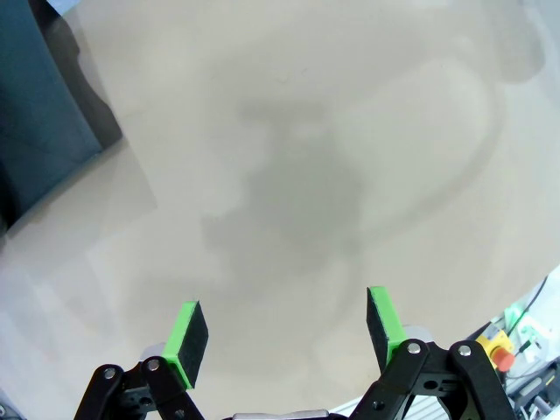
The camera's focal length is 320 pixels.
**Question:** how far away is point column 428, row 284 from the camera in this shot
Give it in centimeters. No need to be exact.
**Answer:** 34 centimeters

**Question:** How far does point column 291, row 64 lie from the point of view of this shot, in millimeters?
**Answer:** 289 millimeters

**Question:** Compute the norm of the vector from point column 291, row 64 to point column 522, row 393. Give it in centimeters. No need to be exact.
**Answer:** 88 centimeters

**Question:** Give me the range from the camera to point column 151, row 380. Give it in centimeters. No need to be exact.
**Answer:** 9 centimeters

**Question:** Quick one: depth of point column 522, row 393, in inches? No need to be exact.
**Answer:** 21 inches

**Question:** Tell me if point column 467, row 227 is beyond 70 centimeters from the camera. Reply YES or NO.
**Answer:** NO

